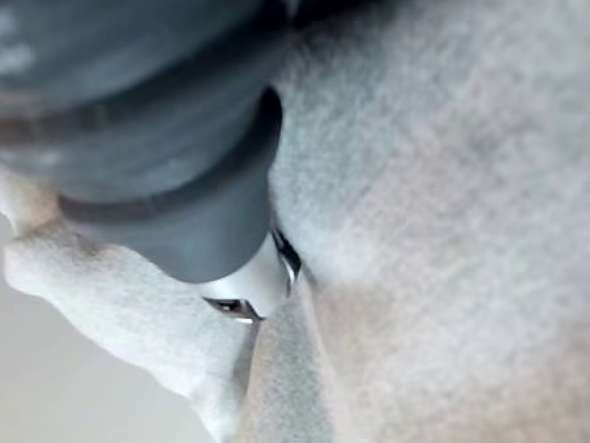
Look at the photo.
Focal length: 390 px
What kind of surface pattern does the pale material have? Fine, mottled speckles
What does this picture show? A close-up of a dark grey, rounded device with a pale tip and small metallic parts, pressed against light, speckled, fabric-like material.
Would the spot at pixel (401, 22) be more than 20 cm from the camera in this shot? no
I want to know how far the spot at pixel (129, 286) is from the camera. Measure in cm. The camera is 10.4 cm from the spot at pixel (129, 286).
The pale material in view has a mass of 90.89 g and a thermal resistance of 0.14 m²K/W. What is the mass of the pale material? 90.89 g
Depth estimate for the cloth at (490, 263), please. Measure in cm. I'd estimate 7.0 cm.
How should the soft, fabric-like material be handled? Pinch a fold gently and lift slowly so it doesn't snag or tear.
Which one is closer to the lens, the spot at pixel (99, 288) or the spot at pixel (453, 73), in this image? The spot at pixel (453, 73), it seems.
